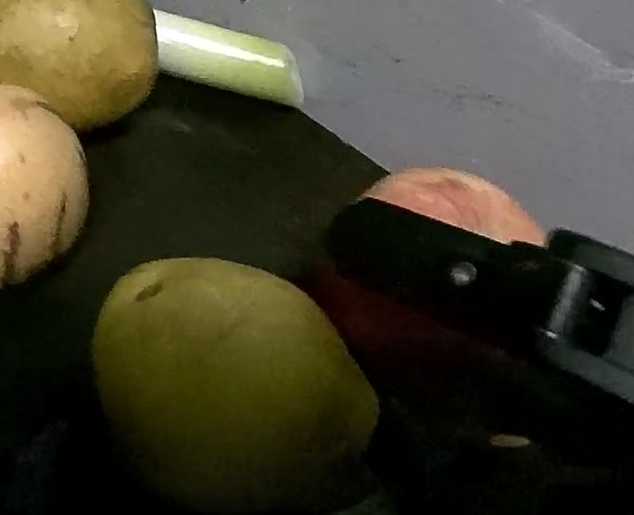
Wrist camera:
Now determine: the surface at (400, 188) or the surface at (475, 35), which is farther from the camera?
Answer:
the surface at (475, 35)
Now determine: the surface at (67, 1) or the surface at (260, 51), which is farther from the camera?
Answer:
the surface at (260, 51)
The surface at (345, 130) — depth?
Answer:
26.4 centimetres
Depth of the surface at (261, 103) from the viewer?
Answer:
25.9 centimetres
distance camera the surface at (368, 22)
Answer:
23.1 centimetres
